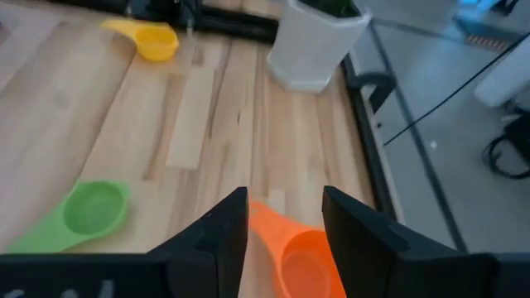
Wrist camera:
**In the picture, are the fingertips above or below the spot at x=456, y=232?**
above

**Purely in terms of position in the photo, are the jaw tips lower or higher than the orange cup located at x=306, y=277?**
higher

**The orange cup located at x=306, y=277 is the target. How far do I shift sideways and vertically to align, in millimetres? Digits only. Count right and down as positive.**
[+39, +186]

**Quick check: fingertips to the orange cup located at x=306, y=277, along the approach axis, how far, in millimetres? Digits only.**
138

